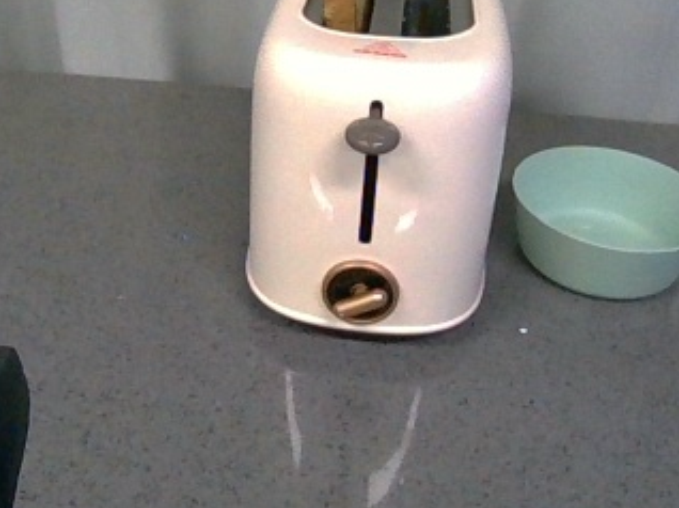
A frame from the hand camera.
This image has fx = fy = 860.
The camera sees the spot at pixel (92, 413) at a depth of 41 centimeters.
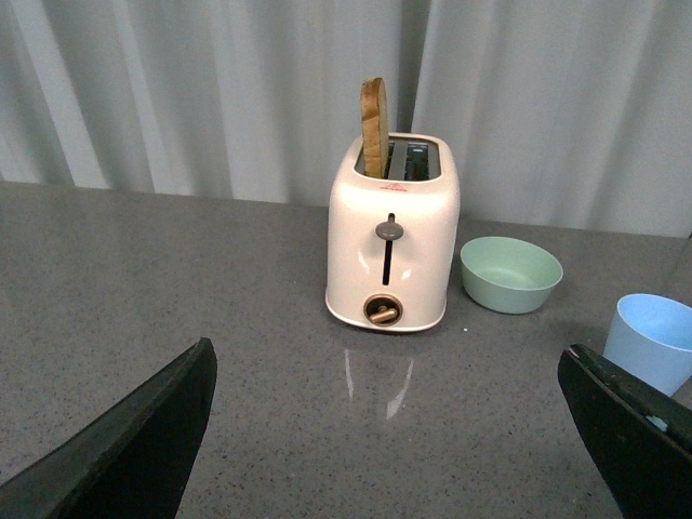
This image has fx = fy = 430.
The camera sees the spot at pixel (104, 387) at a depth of 39 centimeters.
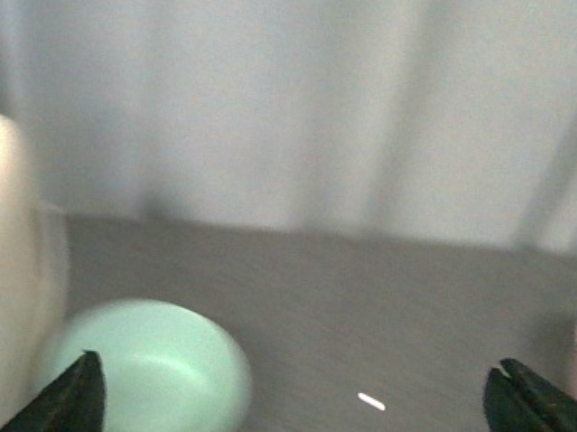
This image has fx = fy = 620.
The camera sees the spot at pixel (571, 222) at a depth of 58 centimeters.
